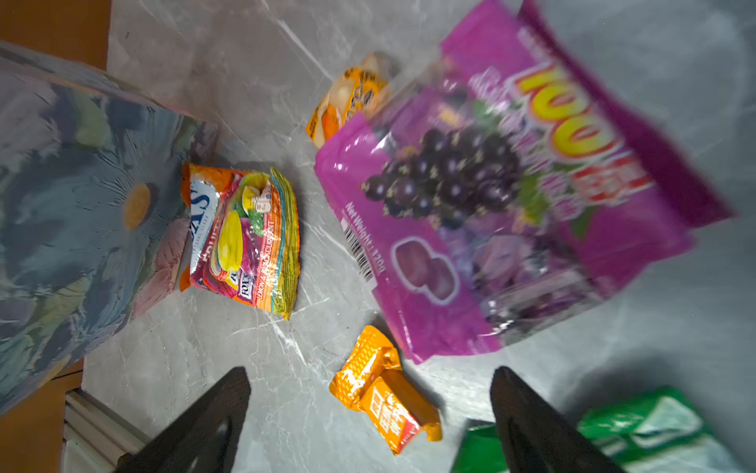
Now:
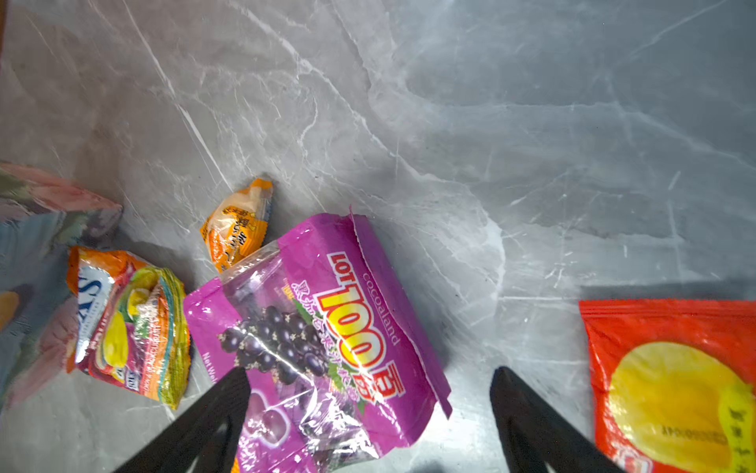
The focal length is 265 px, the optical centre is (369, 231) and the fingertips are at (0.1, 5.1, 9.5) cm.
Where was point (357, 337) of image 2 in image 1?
[577, 120]
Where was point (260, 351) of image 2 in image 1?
[413, 196]
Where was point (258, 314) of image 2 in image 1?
[410, 150]
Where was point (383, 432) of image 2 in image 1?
[627, 248]
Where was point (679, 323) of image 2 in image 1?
out of view
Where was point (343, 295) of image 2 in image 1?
[548, 73]
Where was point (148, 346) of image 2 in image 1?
[263, 242]
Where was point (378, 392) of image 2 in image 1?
[623, 185]
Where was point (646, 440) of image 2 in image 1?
out of view
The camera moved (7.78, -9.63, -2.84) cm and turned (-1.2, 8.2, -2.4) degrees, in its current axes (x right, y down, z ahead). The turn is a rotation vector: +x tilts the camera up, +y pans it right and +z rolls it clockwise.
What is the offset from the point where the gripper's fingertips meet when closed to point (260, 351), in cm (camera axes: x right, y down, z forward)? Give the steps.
In image 1: (413, 196)
Lens distortion: small
Corrected for the turn = (413, 196) rotated by (1.2, -8.2, 2.4) degrees = (376, 192)
Parallax in y = 192 - 351 = -159 px
Pixels from centre = 192 - 231 = -39 px
Depth = (focal length · move down - pixels from centre · move ahead) / parallax = (265 · (-9.63) - (-39) · (-2.84)) / (-159) = (-2551.95 - 110.76) / (-159) = -2662.71 / (-159) = 16.7 cm
Right of the camera ≈ -6.9 cm
Down from the camera ≈ 7.0 cm
From the fingertips = (right, down, depth) - fingertips = (-6.9, 7.0, 16.7) - (0.1, 5.1, 9.5) = (-7.0, 1.9, 7.2) cm
Would closing now pinch that exact spot? no
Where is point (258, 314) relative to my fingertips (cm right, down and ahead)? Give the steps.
In image 1: (410, 150)
Lens distortion: small
Corrected for the turn = (410, 150) rotated by (1.2, -8.2, 2.4) degrees = (375, 146)
Parallax in y = 146 - 314 = -168 px
Pixels from centre = 146 - 231 = -85 px
Depth = (focal length · move down - pixels from centre · move ahead) / parallax = (265 · (-9.63) - (-85) · (-2.84)) / (-168) = (-2551.95 - 241.4) / (-168) = -2793.35 / (-168) = 16.6 cm
Right of the camera ≈ -7.0 cm
Down from the camera ≈ 4.9 cm
From the fingertips = (right, down, depth) - fingertips = (-7.0, 4.9, 16.6) - (0.1, 5.1, 9.5) = (-7.1, -0.2, 7.1) cm
Would closing now pinch that exact spot? no
